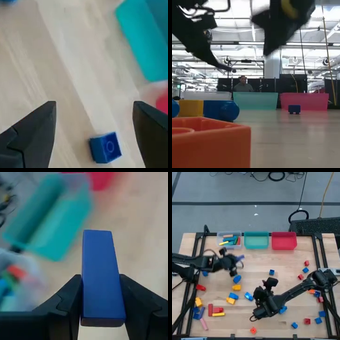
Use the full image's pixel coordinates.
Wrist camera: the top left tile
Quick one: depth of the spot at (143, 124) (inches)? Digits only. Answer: 3.7
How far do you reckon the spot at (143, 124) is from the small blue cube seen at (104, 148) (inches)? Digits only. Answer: 6.9
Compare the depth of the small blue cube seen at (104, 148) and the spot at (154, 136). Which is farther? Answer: small blue cube seen at (104, 148)
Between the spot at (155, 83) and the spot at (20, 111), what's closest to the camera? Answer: spot at (20, 111)
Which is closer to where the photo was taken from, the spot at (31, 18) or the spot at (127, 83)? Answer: spot at (31, 18)
